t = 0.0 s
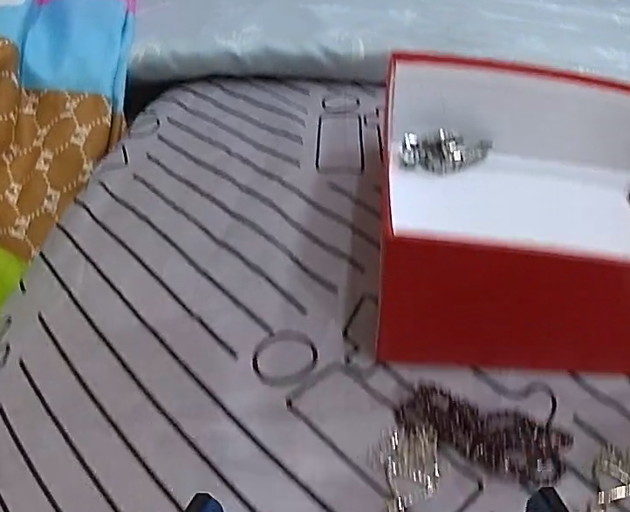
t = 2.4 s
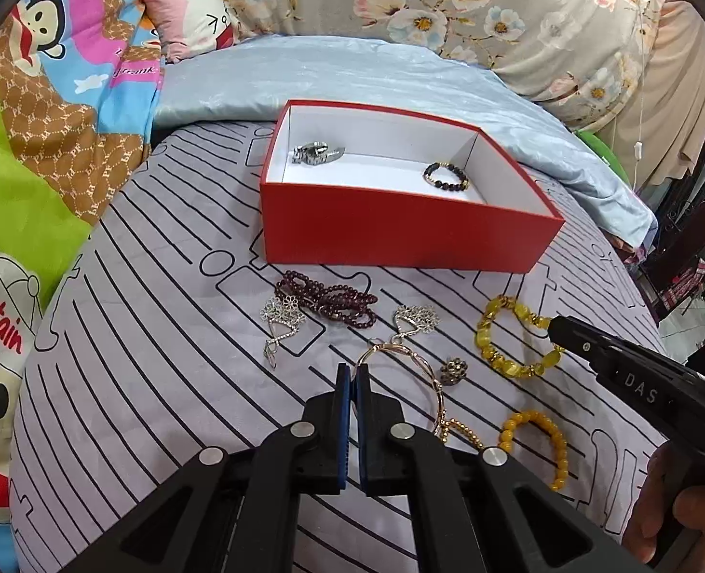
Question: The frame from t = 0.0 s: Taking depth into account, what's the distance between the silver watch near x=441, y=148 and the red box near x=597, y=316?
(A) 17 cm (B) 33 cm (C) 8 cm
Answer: A

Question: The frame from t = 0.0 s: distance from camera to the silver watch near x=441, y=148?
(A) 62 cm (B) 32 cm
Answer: B

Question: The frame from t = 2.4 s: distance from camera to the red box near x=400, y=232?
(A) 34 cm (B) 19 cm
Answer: B

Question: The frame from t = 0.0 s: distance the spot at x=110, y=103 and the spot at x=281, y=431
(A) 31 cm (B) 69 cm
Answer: A

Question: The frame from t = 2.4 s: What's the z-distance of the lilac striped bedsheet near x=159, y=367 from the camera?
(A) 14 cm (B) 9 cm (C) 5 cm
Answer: A

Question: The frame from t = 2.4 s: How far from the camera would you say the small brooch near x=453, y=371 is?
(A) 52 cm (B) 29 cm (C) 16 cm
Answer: C

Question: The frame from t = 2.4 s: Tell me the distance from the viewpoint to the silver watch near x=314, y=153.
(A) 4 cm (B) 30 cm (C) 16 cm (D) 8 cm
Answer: B

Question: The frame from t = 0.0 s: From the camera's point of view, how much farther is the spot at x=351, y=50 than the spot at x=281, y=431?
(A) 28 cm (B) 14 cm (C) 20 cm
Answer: C

